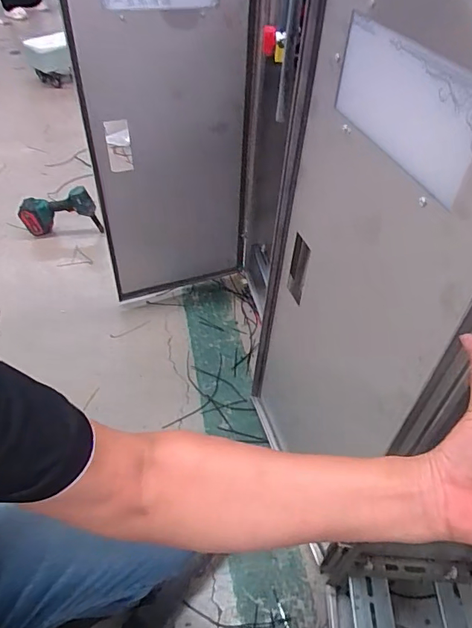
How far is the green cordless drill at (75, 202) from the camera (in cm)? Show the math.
Endpoints: (17, 214), (96, 209)
Real size ≈ 29.1 cm
Apparent size = sqrt((96 - 17)^2 + (214 - 209)^2) = 79 px
Focal length ≈ 450 px
Distance = focal length * real size / apparent size = 450 * 29.1 / 79 = 165.8 cm
